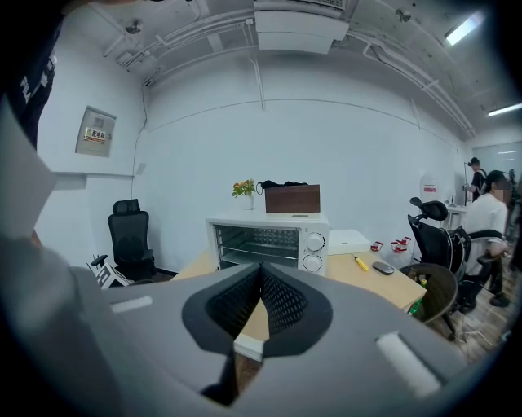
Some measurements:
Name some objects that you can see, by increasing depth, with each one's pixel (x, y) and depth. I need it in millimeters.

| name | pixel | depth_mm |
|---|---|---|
| brown wooden box | [294, 199] | 431 |
| white toaster oven | [236, 248] | 574 |
| potted flower plant | [246, 188] | 582 |
| white box | [346, 241] | 611 |

